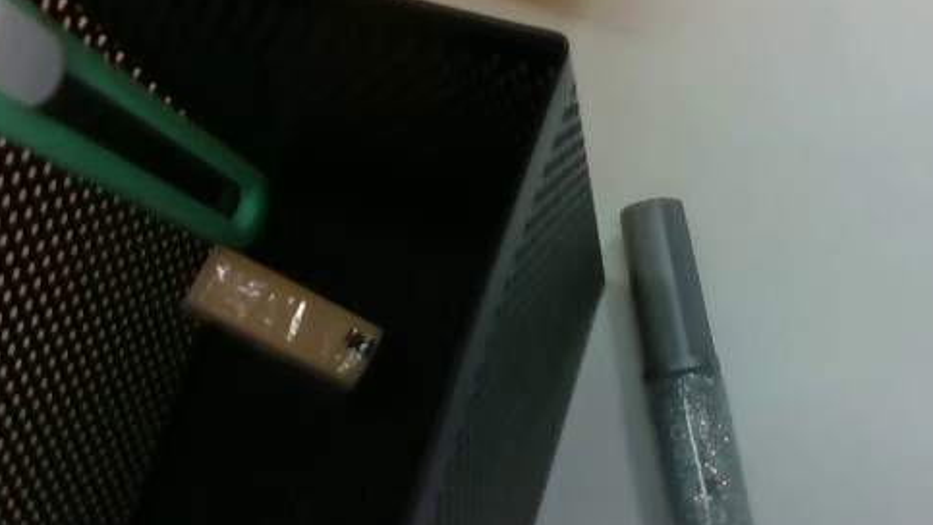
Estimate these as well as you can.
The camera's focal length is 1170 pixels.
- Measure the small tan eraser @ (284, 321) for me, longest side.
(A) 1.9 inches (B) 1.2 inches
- (B)
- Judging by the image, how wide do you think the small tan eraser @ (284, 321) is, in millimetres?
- 13 millimetres.
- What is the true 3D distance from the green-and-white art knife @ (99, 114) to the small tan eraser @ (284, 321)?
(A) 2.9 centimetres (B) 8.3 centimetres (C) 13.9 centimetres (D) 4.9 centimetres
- (D)
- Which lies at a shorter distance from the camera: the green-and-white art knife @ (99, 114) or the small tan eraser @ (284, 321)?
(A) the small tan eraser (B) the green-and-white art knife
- (B)
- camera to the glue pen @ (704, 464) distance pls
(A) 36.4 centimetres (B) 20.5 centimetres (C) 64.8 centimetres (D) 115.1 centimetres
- (B)
